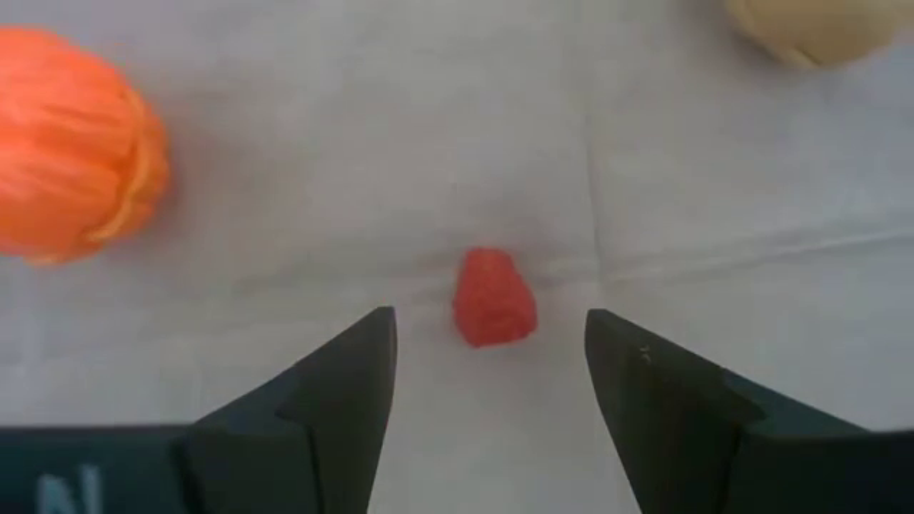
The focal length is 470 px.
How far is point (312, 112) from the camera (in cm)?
13.1
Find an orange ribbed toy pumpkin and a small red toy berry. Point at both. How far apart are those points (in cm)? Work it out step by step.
Orange ribbed toy pumpkin: pixel (69, 144), depth ≈ 9.4 cm
Small red toy berry: pixel (494, 297), depth ≈ 12.3 cm
Offset across the image ≈ 9.6 cm
Depth offset = 12.3 - 9.4 = 2.9 cm
Distance = √(offset across the image² + depth offset²) = √(9.6² + 2.9²) = 10.0 cm
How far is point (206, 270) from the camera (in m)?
0.132
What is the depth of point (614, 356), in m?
0.095
